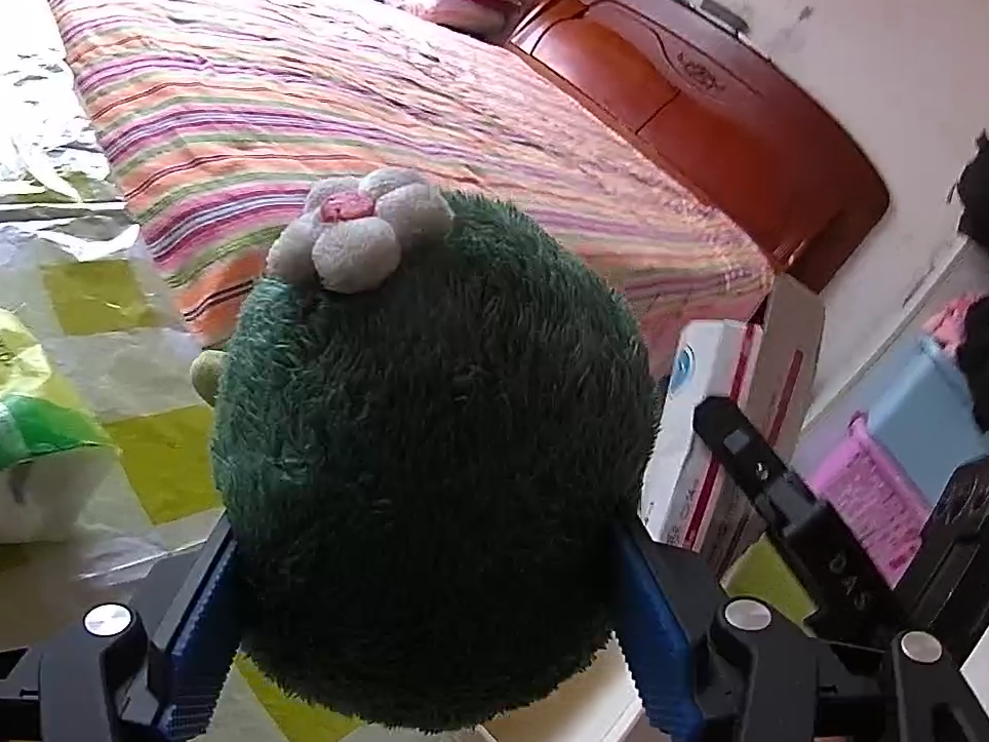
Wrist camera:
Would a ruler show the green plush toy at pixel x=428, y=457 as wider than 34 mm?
yep
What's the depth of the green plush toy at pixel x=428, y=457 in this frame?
98 mm
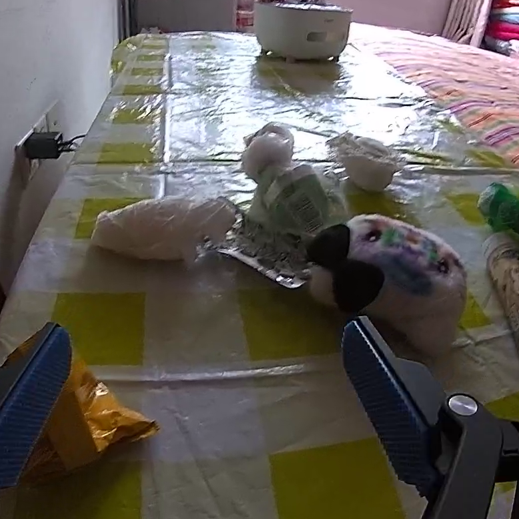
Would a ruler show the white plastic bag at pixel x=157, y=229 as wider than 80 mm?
nope
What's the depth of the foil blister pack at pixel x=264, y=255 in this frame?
260 mm
